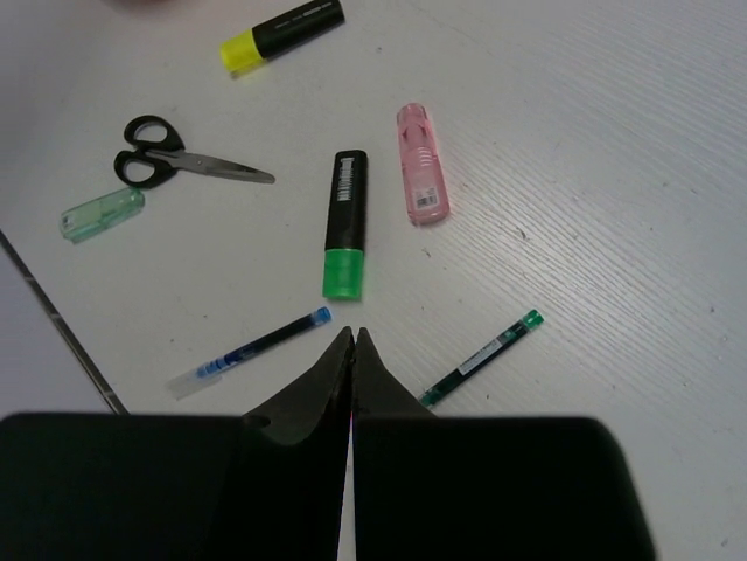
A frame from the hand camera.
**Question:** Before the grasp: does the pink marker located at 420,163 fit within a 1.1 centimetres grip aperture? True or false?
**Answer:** False

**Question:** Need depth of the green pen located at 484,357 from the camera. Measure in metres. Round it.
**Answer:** 0.28 metres

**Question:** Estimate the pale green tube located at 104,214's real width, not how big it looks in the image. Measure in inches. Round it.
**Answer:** 1 inch

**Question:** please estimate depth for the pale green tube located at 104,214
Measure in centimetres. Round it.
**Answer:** 39 centimetres

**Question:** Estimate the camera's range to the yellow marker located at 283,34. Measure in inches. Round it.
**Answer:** 14 inches

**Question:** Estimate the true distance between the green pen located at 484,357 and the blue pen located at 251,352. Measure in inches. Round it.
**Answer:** 6 inches

